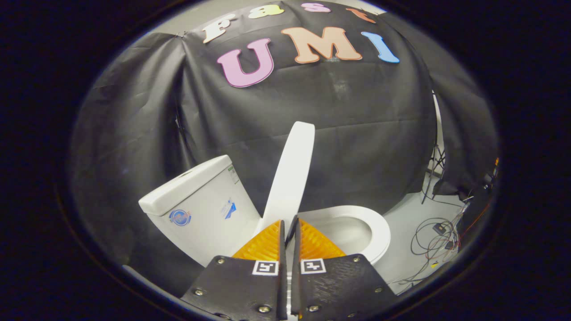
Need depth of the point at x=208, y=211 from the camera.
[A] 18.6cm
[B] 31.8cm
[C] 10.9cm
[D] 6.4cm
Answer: B
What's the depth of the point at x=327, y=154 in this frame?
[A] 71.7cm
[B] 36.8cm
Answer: A
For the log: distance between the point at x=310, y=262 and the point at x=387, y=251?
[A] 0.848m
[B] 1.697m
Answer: A
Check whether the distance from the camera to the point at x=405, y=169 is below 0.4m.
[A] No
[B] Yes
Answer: A
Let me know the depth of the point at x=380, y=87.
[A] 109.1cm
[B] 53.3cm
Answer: B
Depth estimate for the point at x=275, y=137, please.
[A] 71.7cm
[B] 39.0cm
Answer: A
